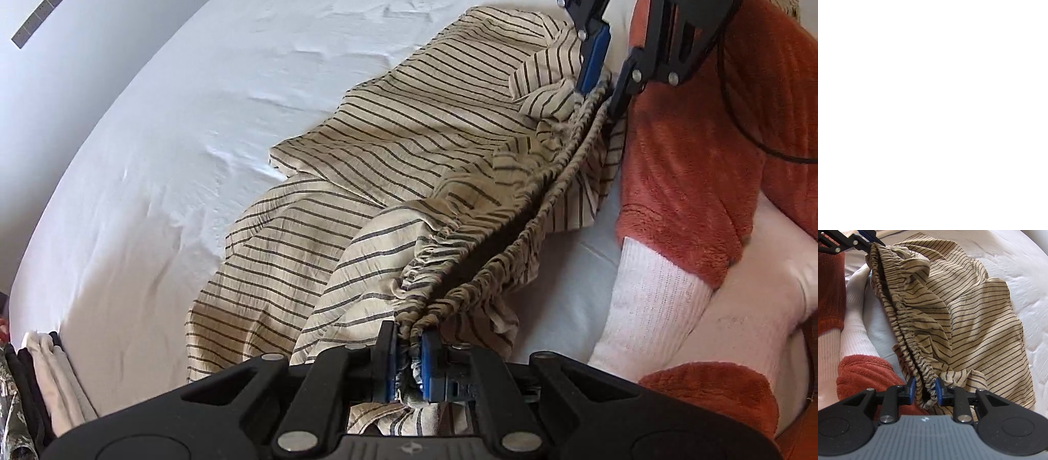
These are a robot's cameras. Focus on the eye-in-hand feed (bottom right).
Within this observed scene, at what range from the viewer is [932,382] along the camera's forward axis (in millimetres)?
144

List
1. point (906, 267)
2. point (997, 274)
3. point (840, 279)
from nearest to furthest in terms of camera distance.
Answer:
point (906, 267), point (840, 279), point (997, 274)

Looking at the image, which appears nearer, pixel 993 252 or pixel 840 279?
pixel 840 279

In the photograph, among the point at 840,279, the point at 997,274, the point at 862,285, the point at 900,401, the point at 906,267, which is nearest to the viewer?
the point at 900,401

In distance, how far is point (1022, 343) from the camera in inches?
10.98

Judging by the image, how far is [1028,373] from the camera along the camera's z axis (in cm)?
25.6

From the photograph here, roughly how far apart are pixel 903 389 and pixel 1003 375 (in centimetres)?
23.2

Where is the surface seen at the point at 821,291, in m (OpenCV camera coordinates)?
(-0.188, -0.095, 0.149)

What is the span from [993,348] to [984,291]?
12.8 centimetres

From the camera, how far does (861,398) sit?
0.242ft

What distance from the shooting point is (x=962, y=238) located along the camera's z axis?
0.364 m

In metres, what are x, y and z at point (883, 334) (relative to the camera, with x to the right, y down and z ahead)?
(-0.103, -0.022, 0.260)

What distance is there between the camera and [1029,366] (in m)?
0.271

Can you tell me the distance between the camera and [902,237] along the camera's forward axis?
12.92 inches

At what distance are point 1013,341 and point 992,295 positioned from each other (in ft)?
0.378

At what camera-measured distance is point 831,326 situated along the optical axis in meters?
0.180

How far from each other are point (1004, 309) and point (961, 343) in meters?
0.152

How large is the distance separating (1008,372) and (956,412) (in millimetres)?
243

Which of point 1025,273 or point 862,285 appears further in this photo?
point 1025,273

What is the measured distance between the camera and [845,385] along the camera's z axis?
0.497 feet

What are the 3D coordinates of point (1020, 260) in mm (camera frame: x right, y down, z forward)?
(385, -370, 393)

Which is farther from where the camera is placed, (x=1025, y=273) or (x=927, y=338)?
(x=1025, y=273)

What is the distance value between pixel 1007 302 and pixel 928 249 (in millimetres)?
256
